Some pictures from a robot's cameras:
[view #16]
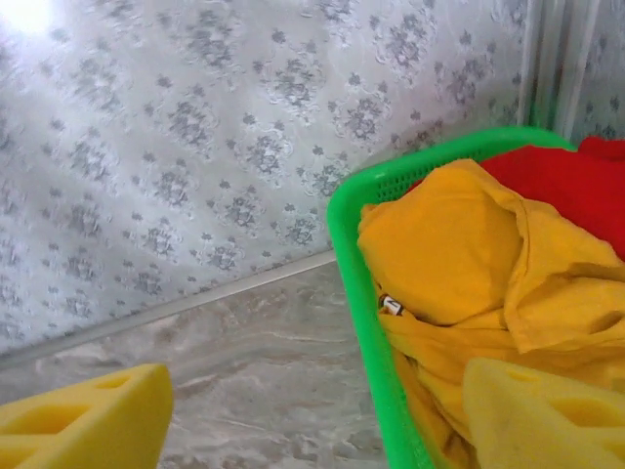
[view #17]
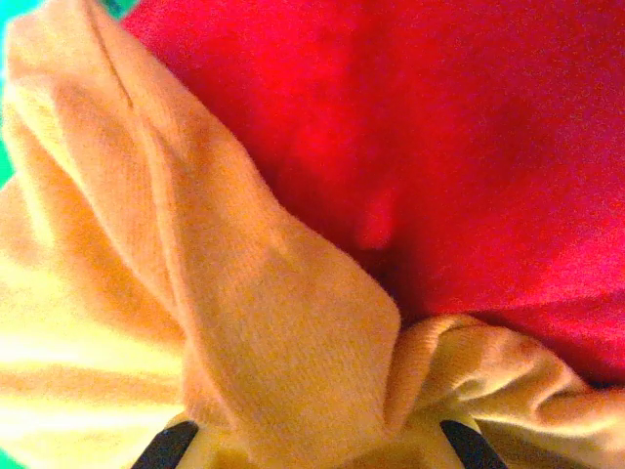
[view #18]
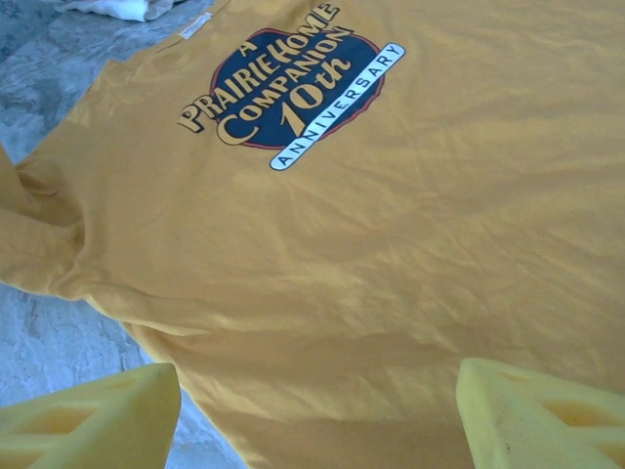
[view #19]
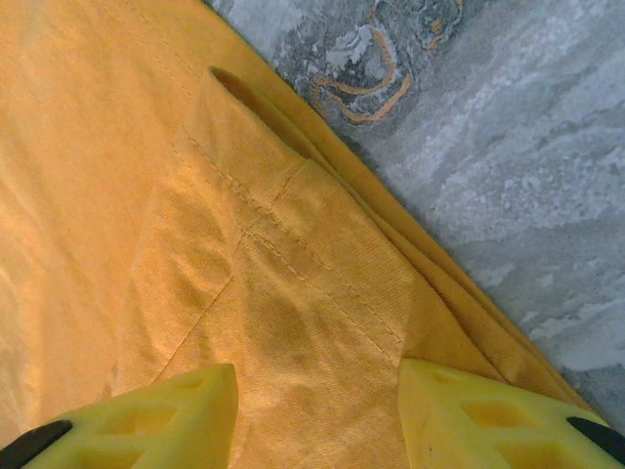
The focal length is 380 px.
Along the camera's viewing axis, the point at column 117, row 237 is 13.7 centimetres out.
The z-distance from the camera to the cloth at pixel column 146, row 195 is 12.5 centimetres.
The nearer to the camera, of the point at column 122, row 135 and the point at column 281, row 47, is the point at column 281, row 47.
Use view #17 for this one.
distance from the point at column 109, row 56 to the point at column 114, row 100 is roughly 1.1 centimetres
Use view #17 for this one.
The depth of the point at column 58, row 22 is 9.4 centimetres.
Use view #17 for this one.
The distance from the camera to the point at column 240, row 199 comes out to 8.7 centimetres.
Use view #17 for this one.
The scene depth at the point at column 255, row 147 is 10.4 centimetres.
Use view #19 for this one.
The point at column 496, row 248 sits 7.9 centimetres from the camera.
